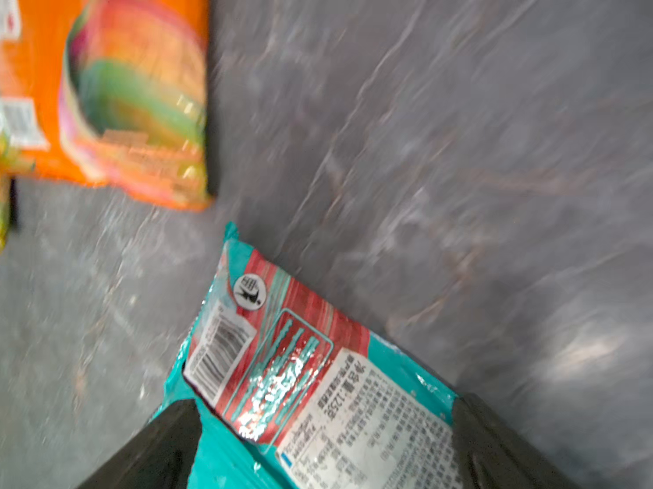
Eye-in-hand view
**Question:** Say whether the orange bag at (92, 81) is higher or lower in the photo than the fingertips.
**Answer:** higher

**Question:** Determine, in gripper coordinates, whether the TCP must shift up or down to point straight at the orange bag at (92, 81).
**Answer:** up

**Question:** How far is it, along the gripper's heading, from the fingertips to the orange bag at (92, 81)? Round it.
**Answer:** 7 centimetres

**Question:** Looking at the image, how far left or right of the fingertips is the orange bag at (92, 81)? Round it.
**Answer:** 9 centimetres left

